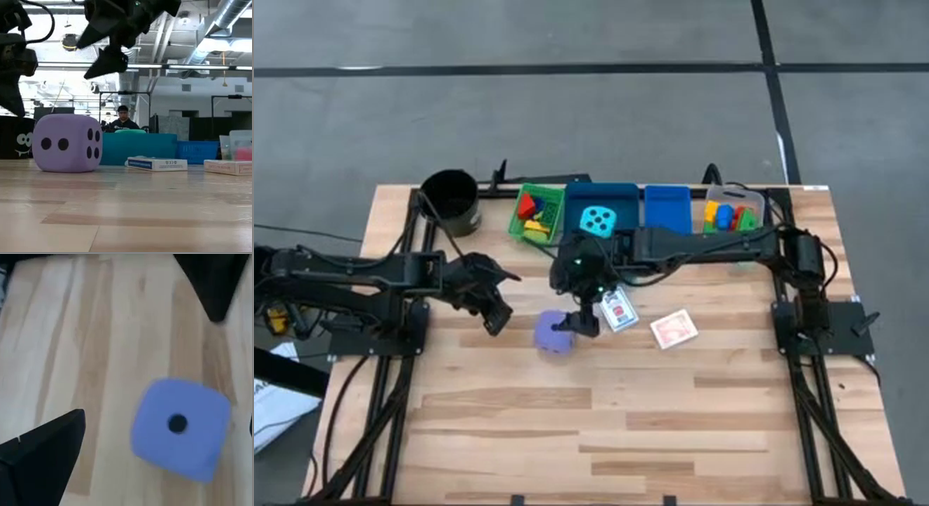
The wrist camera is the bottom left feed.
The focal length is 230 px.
The die seen at (181,427): still ahead of the fingertips after they advance 5 inches in the direction they face? Answer in JSON.
=> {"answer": false}
How far sideways must you move the gripper to be aligned with the die seen at (181,427) in inches? Answer in JSON. Positive means right.
=> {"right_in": 0.7}
